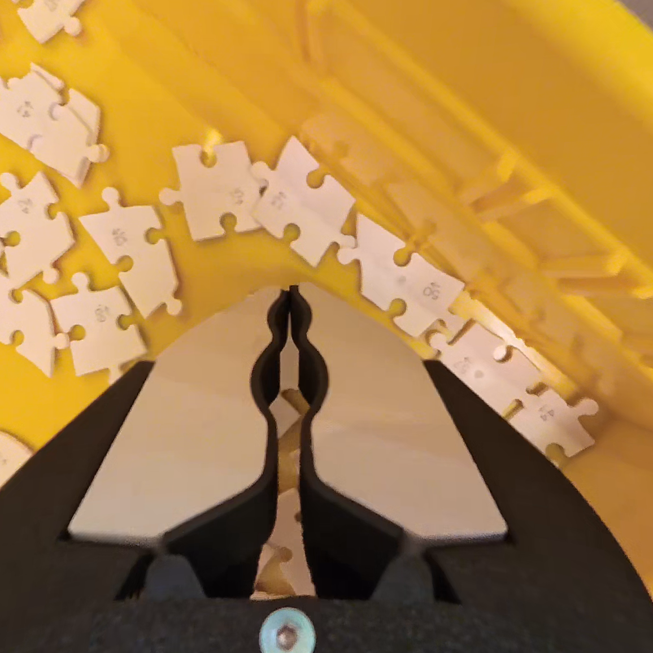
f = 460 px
The vector from the surface at x=99, y=76 to the surface at x=599, y=177 has a length of 0.15 m.
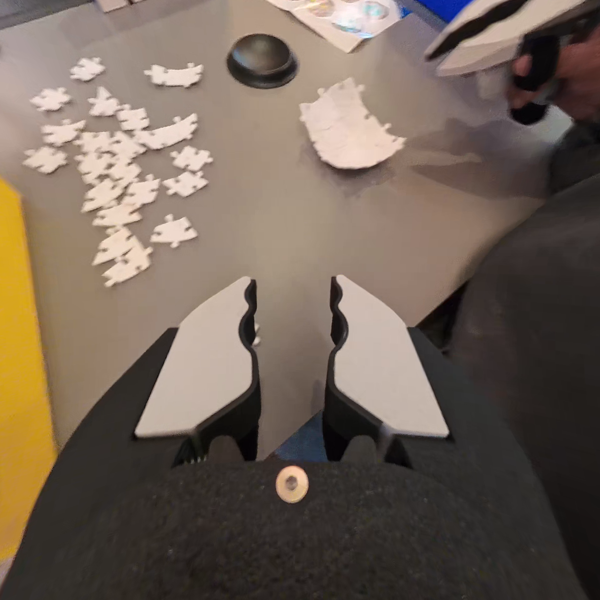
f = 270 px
The vector from the surface at x=6, y=562 to the surface at x=438, y=387 has a length of 0.28 m.
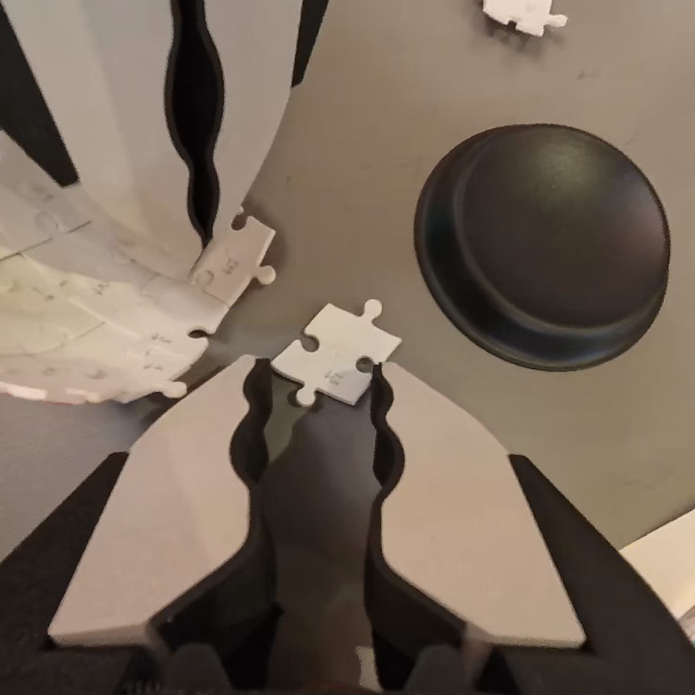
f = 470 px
The vector from the surface at x=78, y=94 to the surface at x=637, y=217 has a length of 0.16 m.
